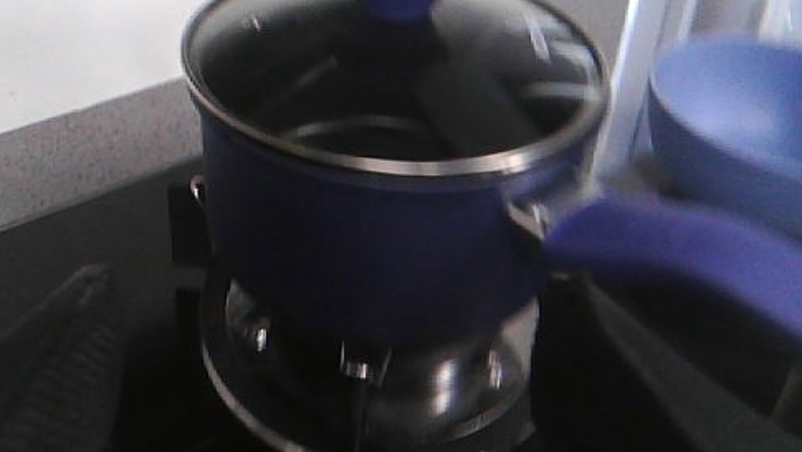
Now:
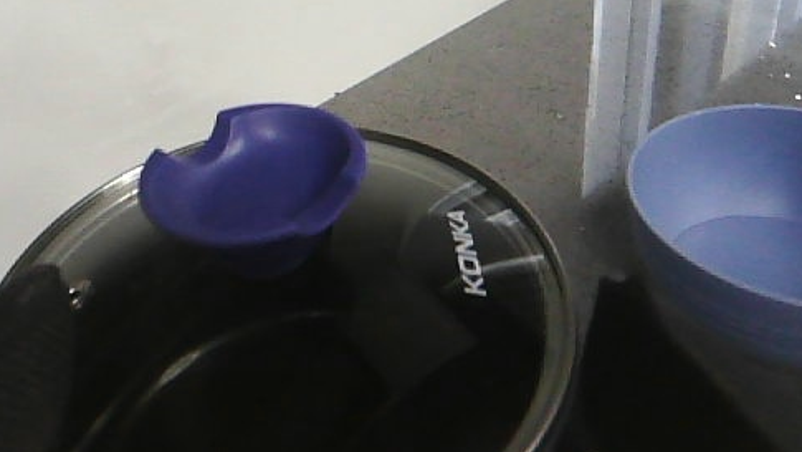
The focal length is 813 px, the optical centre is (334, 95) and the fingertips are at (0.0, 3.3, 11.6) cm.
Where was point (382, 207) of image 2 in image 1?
[475, 11]
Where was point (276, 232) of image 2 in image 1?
out of view
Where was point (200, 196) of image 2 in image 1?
out of view
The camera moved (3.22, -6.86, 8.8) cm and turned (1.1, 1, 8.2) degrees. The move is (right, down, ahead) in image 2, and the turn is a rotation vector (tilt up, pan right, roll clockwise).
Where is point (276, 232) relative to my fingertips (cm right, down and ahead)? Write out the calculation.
Same point in image 1: out of view, so can't triangulate
Estimated depth ≈ 19.7 cm
Right of the camera = (x - centre x) · depth / focal length = (276 - 334) · 19.7 / 813 = -1.4 cm
Down from the camera = (y - centre y) · depth / focal length = (232 - 95) · 19.7 / 813 = 3.3 cm
Offset = (right, down, depth) - fingertips = (-1.4, 3.3, 19.7) - (0.0, 3.3, 11.6) = (-1.4, 0.0, 8.1) cm
Between the fingers? no
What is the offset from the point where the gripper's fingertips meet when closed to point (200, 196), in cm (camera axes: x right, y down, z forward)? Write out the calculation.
Same point in image 1: out of view, so can't triangulate
Estimated depth ≈ 22.1 cm
Right of the camera = (x - centre x) · depth / focal length = (200 - 334) · 22.1 / 813 = -3.6 cm
Down from the camera = (y - centre y) · depth / focal length = (196 - 95) · 22.1 / 813 = 2.7 cm
Offset = (right, down, depth) - fingertips = (-3.6, 2.7, 22.1) - (0.0, 3.3, 11.6) = (-3.6, -0.6, 10.5) cm
Between the fingers? no
